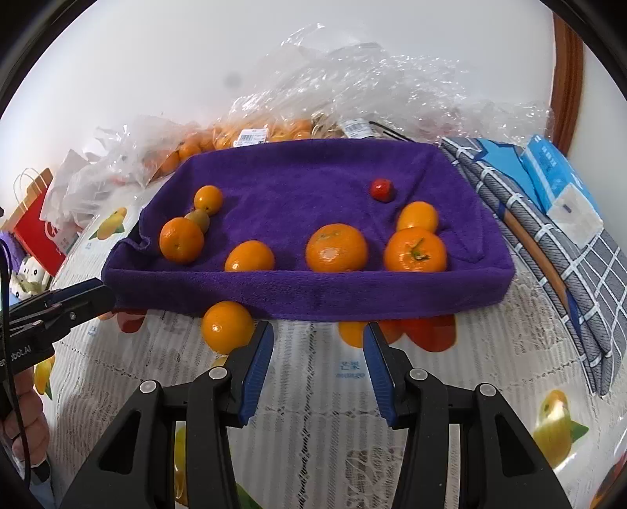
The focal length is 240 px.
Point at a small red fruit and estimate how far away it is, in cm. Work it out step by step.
Location: (382, 190)
Edges: (369, 189), (394, 191)
Span in the image = √((394 − 369)² + (191 − 189)²) = 25 px
Physical span ≈ 2.3 cm
Depth = focal length × physical span / span in the image = 240 × 2.3 / 25 = 22.1 cm
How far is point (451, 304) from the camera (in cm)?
13.8
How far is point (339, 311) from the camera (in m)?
0.15
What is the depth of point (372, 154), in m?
0.26
